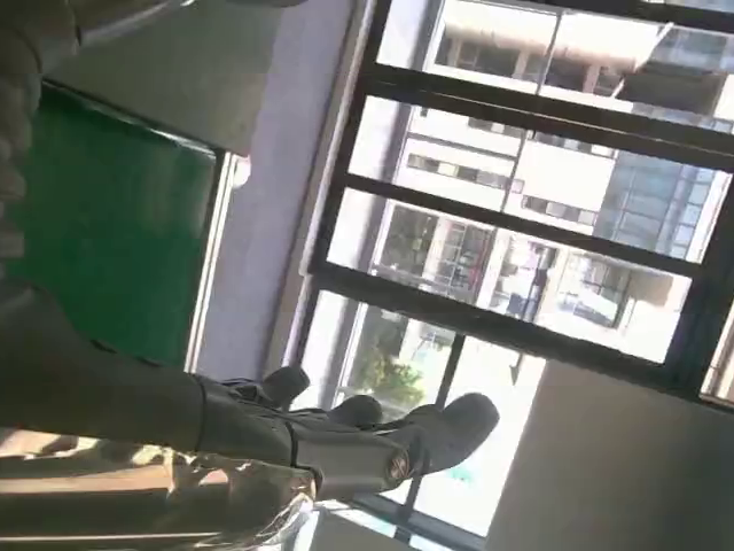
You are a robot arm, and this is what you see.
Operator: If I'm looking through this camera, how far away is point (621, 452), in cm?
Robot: 233.1 cm from the camera.
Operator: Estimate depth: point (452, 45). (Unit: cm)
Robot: Looks like 264.5 cm.
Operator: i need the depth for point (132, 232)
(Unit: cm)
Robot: Maybe 66.5 cm.
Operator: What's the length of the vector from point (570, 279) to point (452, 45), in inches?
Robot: Just about 54.5 in.
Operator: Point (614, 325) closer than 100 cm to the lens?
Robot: No
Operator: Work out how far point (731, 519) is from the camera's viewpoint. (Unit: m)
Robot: Point (731, 519) sits about 2.178 m away.
